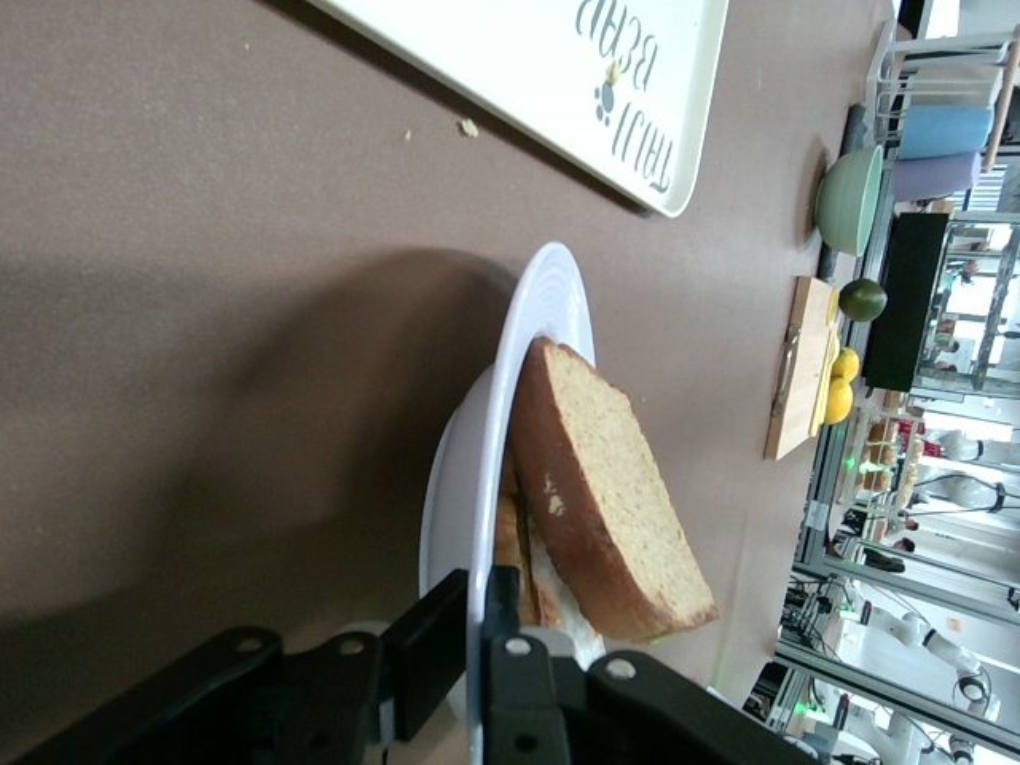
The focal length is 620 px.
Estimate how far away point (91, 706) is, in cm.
15.1
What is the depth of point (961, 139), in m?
0.90
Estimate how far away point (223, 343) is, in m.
0.16
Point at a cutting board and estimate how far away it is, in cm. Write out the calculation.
Pixel: (805, 367)
Edge pixels: (789, 452), (823, 282)
Size in pixels = √((823 − 789)² + (452 − 282)²) = 173 px
Actual size ≈ 23.9 cm
Depth = focal length × actual size ÷ size in pixels = 620 × 23.9 ÷ 173 = 85.7 cm
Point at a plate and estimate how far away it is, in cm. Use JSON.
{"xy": [550, 302], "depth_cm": 19.1}
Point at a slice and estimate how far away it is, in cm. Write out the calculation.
Pixel: (603, 517)
Edge pixels: (532, 344), (656, 638)
Size in pixels = √((656 − 532)² + (638 − 344)²) = 319 px
Actual size ≈ 8.6 cm
Depth = focal length × actual size ÷ size in pixels = 620 × 8.6 ÷ 319 = 16.7 cm
